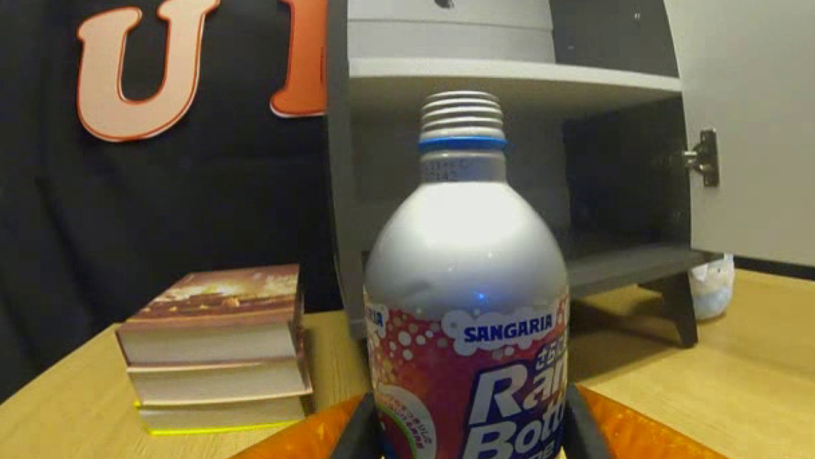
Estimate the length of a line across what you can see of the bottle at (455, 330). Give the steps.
Actual size ≈ 5.2 cm
Opposite edges: (367, 330), (566, 330)
Size in pixels = 566 - 367 = 199 px
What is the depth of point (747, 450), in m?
0.22
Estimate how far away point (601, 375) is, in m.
0.40
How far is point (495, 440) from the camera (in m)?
0.10
